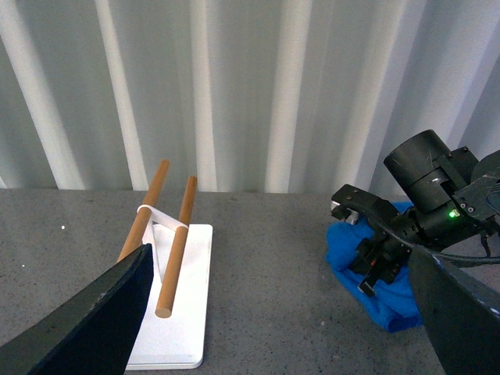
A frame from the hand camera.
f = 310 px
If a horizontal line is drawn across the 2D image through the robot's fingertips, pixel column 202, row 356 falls below it.
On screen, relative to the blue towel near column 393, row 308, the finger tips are higher.
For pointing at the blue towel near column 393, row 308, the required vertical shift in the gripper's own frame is down.
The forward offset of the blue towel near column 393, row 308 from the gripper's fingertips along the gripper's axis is 0.159m.
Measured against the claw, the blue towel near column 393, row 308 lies right.
